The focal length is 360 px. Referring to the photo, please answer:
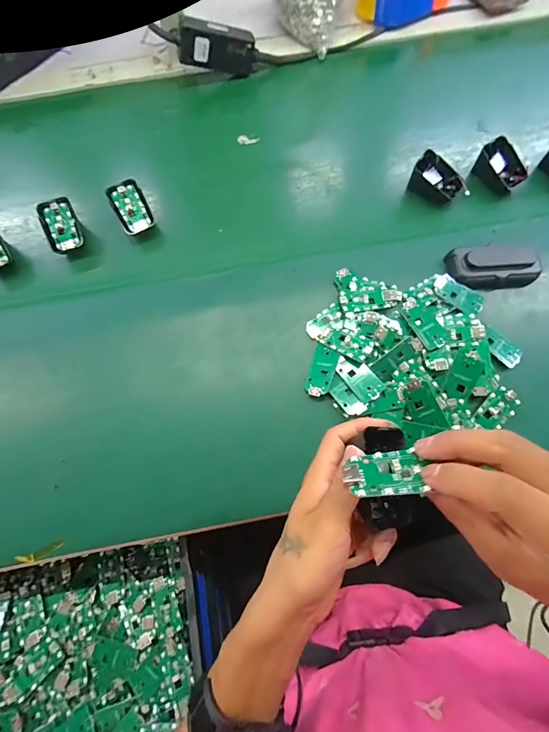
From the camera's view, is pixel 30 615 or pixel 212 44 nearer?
pixel 30 615

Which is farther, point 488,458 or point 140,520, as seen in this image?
point 140,520

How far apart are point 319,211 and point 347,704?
0.867m

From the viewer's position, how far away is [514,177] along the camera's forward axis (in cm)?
48.6

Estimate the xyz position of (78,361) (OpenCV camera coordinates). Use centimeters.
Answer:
(-25.3, -0.6, 46.0)

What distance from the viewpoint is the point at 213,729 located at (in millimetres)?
234

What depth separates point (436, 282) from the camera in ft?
1.443

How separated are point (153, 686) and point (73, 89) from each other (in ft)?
2.889

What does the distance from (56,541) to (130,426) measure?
145 mm

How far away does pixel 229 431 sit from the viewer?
1.483 ft

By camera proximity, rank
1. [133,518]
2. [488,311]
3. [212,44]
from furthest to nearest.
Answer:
[212,44]
[488,311]
[133,518]

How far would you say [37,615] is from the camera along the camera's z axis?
42.5 cm

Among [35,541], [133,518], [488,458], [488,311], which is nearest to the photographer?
[488,458]

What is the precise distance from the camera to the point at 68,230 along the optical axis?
1.549ft

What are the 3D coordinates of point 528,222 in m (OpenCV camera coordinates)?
(0.341, -0.192, 0.478)

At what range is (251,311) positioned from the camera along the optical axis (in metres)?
0.433

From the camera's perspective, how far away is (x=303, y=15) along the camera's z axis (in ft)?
1.893

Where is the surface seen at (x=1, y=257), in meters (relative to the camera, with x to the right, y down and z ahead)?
(-0.351, -0.139, 0.459)

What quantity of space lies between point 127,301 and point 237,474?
28.6 cm

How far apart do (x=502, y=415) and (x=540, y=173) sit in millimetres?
382

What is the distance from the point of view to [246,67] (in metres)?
0.573

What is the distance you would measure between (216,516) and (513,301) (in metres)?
0.465

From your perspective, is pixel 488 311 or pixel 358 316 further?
pixel 488 311
